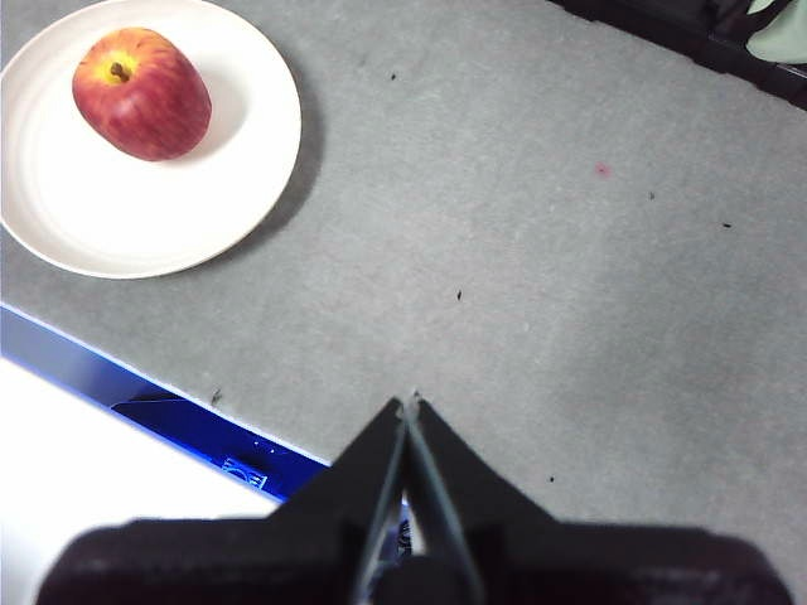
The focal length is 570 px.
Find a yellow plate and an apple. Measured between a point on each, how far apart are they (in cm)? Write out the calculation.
Yellow plate: pixel (76, 208), depth ≈ 37.1 cm
Apple: pixel (143, 95), depth ≈ 31.7 cm
Gap across the image ≈ 8.8 cm
Depth gap = 37.1 − 31.7 = 5.4 cm
Total distance = √(gap across the image² + depth gap²) = √(8.8² + 5.4²) = 10.3 cm
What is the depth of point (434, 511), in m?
0.092
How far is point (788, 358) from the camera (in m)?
0.366
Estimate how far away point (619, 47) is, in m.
0.416
